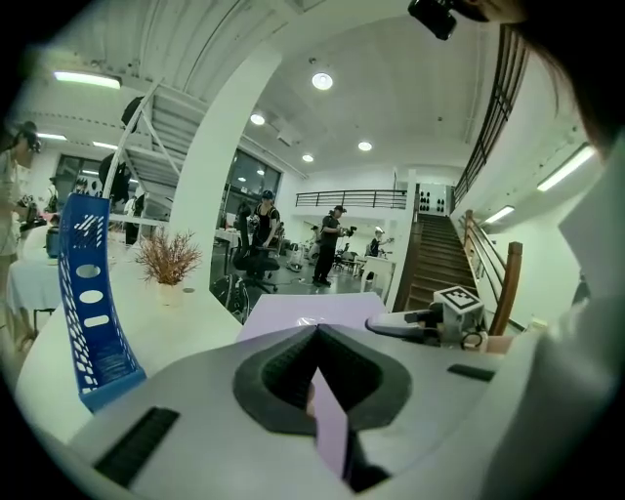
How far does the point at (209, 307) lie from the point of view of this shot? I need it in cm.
Its depth is about 47cm.
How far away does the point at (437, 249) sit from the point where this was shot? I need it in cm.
Somewhere near 280cm.
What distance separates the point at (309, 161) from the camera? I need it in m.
It's roughly 7.03m from the lens.
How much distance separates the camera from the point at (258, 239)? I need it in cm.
About 201cm from the camera.
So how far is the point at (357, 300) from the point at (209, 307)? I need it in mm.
The distance is about 531mm.
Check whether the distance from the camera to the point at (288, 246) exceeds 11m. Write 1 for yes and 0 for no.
0
